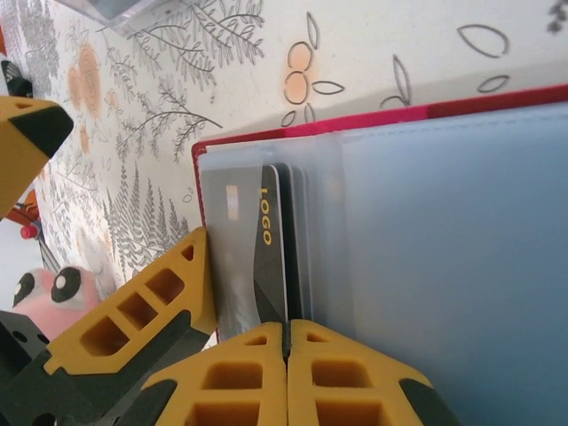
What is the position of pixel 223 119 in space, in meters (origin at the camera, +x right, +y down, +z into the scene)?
(-0.023, -0.034, 0.127)

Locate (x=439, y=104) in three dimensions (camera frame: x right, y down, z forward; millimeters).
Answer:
(31, -22, 70)

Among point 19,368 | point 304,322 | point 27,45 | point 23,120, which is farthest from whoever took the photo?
point 27,45

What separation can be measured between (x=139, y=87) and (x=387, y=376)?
0.566 feet

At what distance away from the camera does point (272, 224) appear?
9.0 cm

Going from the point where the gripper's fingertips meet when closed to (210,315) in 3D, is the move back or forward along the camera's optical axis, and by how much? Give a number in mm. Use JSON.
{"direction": "forward", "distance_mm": 29}

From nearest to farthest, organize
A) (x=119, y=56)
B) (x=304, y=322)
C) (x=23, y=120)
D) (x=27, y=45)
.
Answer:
(x=304, y=322) < (x=23, y=120) < (x=119, y=56) < (x=27, y=45)

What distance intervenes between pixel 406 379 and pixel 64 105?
336 mm

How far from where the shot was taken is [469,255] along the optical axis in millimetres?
65

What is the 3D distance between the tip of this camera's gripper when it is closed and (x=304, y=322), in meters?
0.009

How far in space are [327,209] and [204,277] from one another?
2.26 inches

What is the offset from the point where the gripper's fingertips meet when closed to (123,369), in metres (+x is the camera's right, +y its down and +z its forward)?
(-0.046, 0.010, 0.004)

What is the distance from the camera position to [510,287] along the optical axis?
6.1 cm

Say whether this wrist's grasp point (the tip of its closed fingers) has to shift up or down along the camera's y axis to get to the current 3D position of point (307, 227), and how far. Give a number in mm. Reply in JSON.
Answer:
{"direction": "up", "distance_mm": 30}

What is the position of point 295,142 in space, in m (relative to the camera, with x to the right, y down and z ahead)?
(0.002, -0.017, 0.086)

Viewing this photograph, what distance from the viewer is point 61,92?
0.29 meters

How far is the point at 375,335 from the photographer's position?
0.08m

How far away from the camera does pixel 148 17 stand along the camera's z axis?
15.2 centimetres

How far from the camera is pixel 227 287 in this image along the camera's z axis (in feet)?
0.39

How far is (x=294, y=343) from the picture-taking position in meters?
0.08

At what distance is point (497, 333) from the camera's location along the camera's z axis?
0.06m

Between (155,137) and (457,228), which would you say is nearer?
(457,228)

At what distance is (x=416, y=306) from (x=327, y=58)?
6.3 centimetres

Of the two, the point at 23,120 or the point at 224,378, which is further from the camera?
the point at 23,120

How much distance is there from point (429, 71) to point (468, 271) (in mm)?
40

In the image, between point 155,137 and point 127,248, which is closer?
point 155,137

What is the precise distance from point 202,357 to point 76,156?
29.1 centimetres
